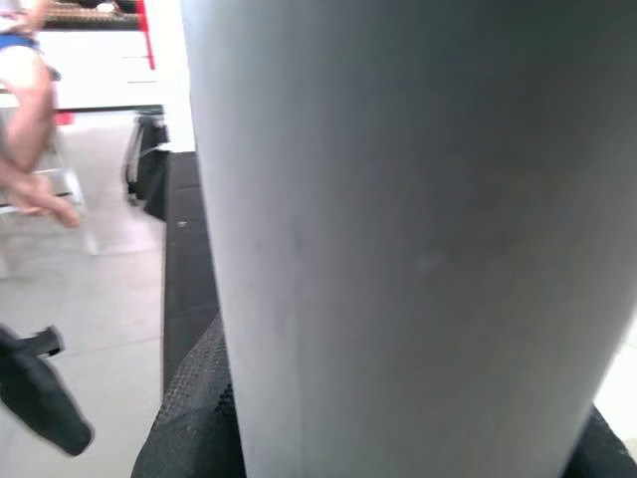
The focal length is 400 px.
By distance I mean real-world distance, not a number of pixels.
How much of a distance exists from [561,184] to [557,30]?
1.7cm

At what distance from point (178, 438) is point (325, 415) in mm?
23

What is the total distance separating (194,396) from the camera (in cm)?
6.6

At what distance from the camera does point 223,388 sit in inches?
2.68

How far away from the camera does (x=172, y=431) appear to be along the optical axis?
62 mm

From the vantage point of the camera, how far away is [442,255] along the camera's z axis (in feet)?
0.164

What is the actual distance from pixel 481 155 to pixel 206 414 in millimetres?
56

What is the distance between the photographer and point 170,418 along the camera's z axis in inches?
2.51

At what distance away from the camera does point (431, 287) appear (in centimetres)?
5.1

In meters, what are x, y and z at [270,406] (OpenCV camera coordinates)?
(-0.007, 0.027, 0.063)

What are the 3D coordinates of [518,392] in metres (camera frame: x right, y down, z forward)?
(0.029, 0.023, 0.057)

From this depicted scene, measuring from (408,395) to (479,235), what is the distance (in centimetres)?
2.6

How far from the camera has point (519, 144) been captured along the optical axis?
0.151 ft

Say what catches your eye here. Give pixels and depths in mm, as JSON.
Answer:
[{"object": "leg", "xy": [398, 228], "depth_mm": 49}]

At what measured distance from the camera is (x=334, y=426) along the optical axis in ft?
0.202
